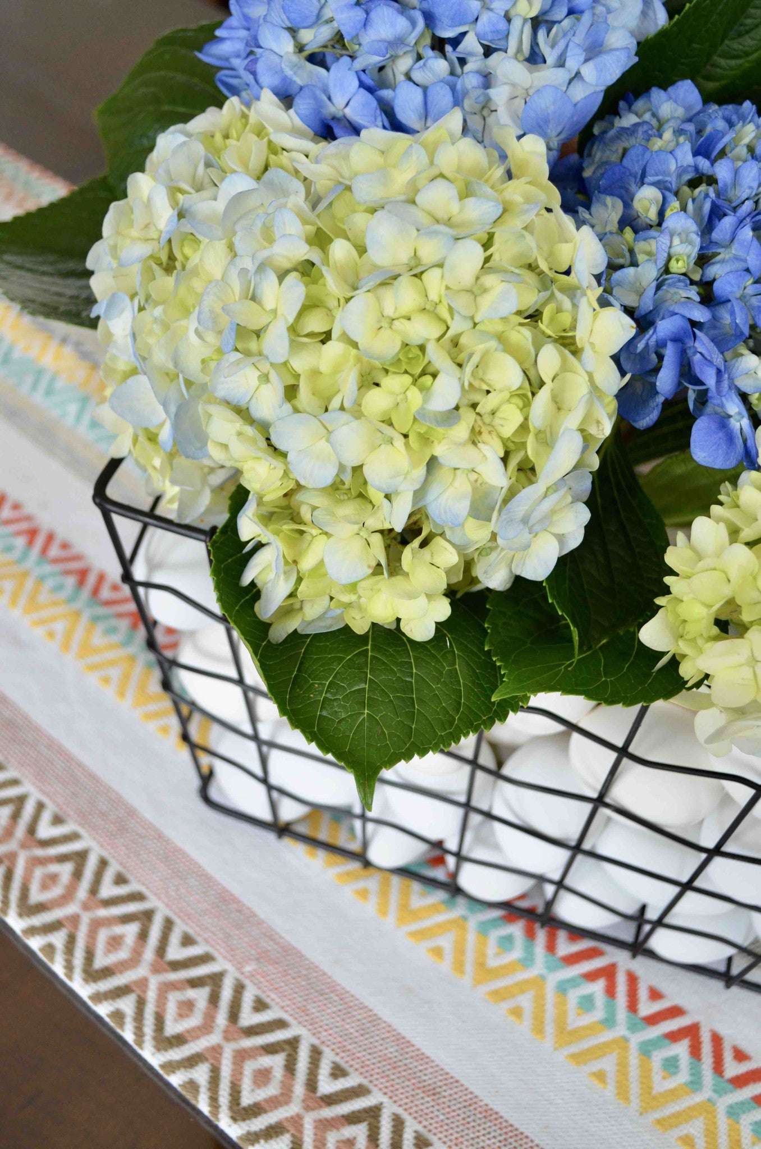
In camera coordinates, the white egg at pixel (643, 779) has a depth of 49.9 centimetres.
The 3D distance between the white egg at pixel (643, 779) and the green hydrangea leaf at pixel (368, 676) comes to 11.4 centimetres.
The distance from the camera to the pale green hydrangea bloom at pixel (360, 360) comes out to 38.6 centimetres.
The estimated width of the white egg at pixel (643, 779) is 4.1 centimetres.
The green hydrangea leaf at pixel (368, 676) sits 45.3 centimetres from the camera.
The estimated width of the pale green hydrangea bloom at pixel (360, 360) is 15.9 centimetres.
